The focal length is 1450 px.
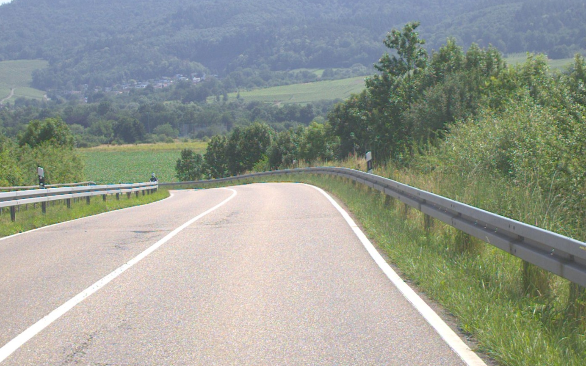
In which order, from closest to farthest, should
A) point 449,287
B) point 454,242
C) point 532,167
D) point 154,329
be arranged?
point 154,329 → point 449,287 → point 454,242 → point 532,167

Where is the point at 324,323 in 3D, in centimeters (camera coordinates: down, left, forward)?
(109, -24, 1133)

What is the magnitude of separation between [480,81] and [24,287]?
36479 mm

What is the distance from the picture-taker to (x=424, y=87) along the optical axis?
6066cm

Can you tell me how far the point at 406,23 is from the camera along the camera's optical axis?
2391 inches

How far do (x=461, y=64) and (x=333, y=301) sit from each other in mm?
46062

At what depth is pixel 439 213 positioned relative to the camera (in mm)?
20354

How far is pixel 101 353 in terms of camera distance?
9899 millimetres

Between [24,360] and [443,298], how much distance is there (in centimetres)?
463

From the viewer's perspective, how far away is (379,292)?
13714 mm

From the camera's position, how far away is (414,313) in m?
11.9

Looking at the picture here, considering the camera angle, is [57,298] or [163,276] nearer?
[57,298]

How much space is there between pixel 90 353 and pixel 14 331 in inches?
53.3

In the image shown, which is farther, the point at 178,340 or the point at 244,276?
the point at 244,276

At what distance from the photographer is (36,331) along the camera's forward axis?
11.1 metres

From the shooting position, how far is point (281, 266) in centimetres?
1689

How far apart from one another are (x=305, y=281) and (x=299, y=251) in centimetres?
427

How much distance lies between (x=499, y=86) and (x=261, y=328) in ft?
131

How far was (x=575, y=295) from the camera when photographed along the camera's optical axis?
471 inches

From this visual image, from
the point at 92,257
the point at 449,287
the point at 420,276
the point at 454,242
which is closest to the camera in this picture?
the point at 449,287

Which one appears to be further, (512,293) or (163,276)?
(163,276)

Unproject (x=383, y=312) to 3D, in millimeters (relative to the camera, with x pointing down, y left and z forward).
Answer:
(1068, -749, 12056)

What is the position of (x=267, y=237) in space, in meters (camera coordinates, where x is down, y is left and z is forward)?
(0.84, 0.39, 22.37)
